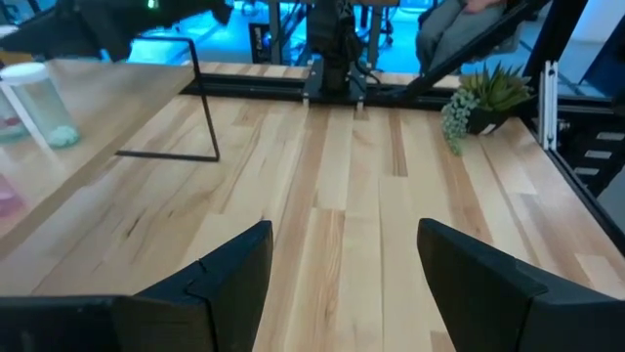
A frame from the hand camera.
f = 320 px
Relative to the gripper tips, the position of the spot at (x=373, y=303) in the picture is lower.
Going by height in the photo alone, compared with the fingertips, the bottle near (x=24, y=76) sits higher.
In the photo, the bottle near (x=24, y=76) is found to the left of the gripper.
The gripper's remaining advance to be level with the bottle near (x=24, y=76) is 14.1 cm.
